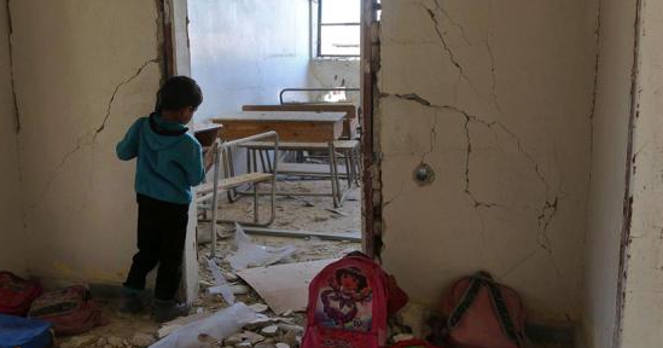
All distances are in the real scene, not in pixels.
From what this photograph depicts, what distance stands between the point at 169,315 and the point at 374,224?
0.98 metres

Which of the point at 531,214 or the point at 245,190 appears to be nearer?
the point at 531,214

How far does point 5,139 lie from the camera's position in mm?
2768

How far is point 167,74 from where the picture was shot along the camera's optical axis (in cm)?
258

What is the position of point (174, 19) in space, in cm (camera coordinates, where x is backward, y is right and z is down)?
(-255, -67, -66)

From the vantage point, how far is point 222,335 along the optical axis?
8.07ft

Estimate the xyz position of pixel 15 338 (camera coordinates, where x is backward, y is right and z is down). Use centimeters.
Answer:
(-227, -120, 63)

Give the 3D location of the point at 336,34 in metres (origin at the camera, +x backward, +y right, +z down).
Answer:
(-8.81, 0.07, -2.06)

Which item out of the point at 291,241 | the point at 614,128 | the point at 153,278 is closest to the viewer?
the point at 614,128

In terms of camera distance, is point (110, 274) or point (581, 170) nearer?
point (581, 170)

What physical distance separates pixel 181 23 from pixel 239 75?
3.30m

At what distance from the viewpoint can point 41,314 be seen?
251 centimetres

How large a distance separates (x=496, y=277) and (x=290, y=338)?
34.1 inches

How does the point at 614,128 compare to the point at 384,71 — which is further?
the point at 384,71

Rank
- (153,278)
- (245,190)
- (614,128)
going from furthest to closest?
(245,190) → (153,278) → (614,128)

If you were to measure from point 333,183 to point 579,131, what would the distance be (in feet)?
8.93

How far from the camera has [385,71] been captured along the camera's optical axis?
7.62 feet

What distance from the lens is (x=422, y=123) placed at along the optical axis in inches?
91.4

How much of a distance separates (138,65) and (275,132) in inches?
74.4

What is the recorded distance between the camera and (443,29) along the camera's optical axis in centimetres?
225

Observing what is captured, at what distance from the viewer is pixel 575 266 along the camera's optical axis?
7.49ft

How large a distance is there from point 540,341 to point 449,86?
3.49ft

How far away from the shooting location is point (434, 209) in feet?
7.81
